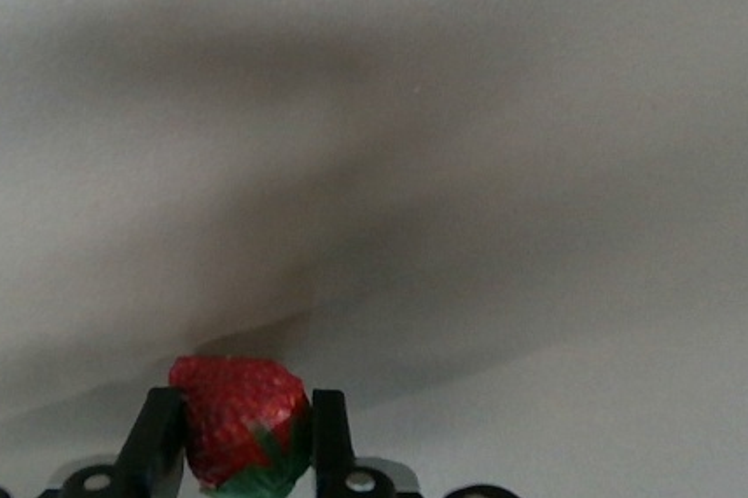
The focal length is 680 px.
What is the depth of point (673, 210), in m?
0.167
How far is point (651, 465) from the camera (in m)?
0.190
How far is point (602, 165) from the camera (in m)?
0.160
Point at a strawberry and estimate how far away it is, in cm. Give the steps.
Position in the image: (249, 409)
Edge pixels: (189, 433), (310, 433)
Span in pixels = 310 - 189 = 121 px
Actual span ≈ 2.5 cm
Depth = focal length * actual span / span in pixels = 680 * 2.5 / 121 = 14.0 cm
